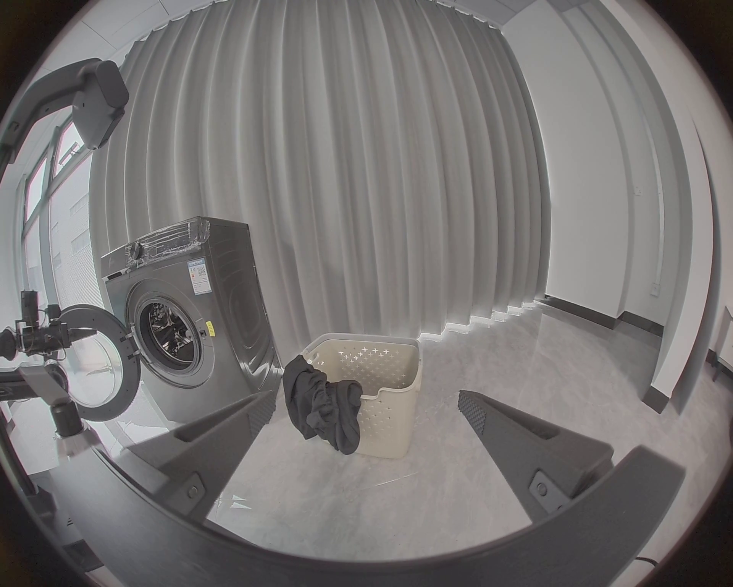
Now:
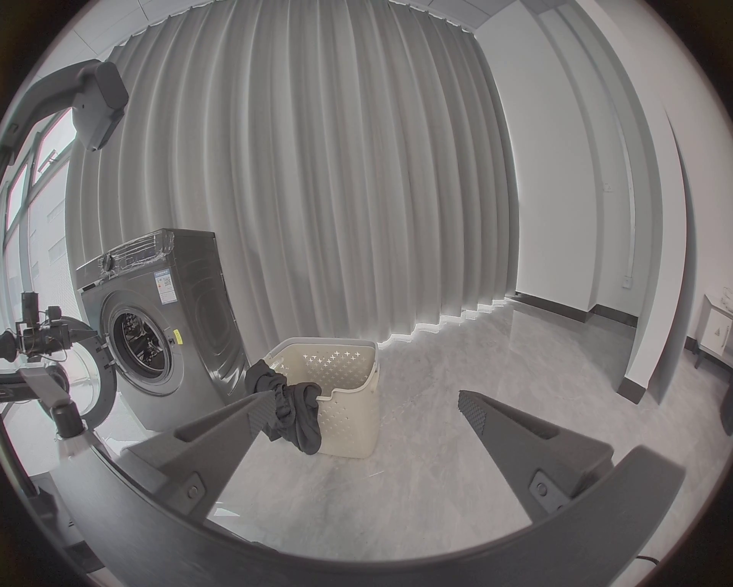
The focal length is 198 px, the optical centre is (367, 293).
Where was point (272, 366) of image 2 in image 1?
[309, 361]
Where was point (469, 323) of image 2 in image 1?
[499, 325]
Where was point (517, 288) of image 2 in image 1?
[546, 291]
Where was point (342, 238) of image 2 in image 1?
[378, 234]
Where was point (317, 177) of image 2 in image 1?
[353, 171]
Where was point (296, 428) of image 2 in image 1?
[337, 427]
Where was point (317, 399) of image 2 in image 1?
[361, 398]
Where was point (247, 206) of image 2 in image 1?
[282, 198]
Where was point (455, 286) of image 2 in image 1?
[487, 287]
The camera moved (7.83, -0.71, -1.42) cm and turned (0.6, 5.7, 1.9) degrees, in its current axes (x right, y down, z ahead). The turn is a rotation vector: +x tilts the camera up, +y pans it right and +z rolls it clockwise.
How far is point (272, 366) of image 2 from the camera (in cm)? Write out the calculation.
In image 1: (309, 361)
Lens distortion: too large to triangulate
Depth ~ 62.9 cm
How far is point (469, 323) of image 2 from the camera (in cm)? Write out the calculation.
In image 1: (499, 325)
Lens distortion: too large to triangulate
Depth ~ 142.4 cm
